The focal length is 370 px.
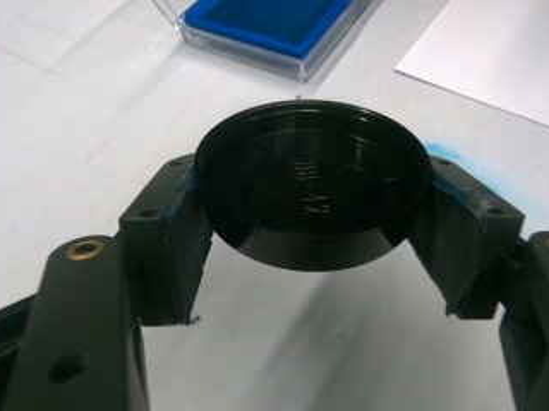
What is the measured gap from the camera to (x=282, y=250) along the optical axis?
0.237 ft

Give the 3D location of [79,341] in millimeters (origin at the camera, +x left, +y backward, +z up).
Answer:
(26, -51, -18)

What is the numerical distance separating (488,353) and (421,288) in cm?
2.9

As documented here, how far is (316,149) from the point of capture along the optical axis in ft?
0.328

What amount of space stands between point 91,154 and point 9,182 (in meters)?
0.045

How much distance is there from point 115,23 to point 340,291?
0.778ft

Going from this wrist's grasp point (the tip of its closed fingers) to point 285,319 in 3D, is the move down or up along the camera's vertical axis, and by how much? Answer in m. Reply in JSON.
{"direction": "down", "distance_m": 0.046}

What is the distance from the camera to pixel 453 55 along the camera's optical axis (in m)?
0.185

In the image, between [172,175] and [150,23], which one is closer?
[172,175]

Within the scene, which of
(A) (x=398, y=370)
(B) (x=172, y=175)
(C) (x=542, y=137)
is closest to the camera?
(B) (x=172, y=175)

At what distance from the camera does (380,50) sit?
19.6 cm

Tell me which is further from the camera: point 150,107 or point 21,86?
point 21,86

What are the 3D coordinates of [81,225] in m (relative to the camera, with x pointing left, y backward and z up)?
(0.089, -0.175, -0.009)

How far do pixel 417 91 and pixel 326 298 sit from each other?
4.35 inches

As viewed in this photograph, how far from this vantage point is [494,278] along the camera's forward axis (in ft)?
0.221

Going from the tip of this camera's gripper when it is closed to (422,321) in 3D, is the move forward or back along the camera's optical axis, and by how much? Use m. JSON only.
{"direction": "forward", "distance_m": 0.019}

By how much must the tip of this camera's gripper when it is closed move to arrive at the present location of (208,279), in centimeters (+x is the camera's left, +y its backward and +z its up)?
(3.5, -4.2, -3.4)

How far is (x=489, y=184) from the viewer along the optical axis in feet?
0.482

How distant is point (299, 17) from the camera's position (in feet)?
0.653

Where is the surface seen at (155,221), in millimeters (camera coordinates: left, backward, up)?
(22, -68, -3)

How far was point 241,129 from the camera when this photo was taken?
0.309 ft

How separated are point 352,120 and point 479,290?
50mm

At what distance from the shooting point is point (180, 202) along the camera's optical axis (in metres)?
0.076

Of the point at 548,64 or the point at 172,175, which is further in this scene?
the point at 548,64

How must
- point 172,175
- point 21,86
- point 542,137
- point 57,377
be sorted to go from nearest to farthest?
point 57,377, point 172,175, point 542,137, point 21,86

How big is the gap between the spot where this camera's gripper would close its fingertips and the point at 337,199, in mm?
17

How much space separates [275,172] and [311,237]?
0.035m
